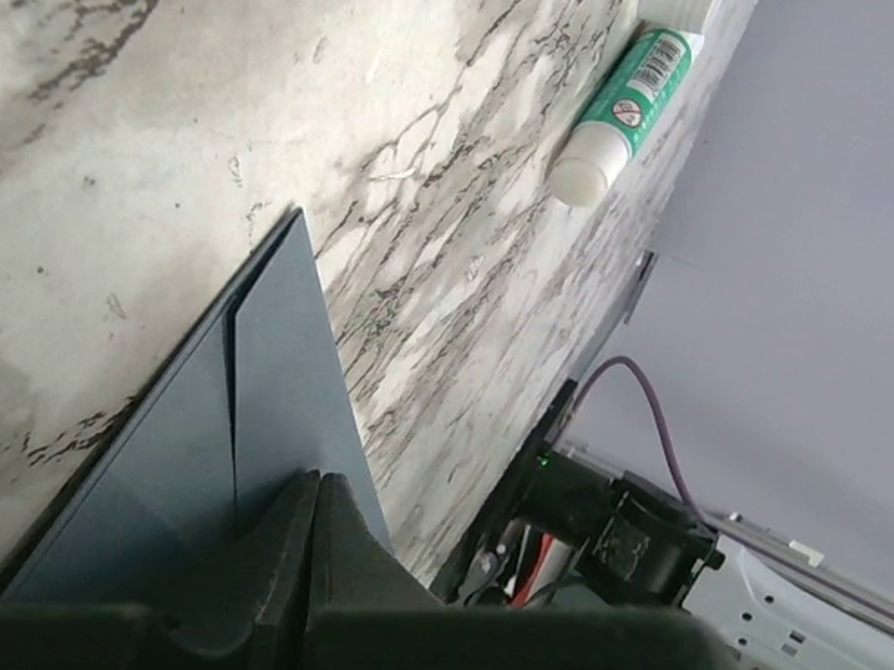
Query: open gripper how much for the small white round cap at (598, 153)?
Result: I'd estimate 0.017 metres.
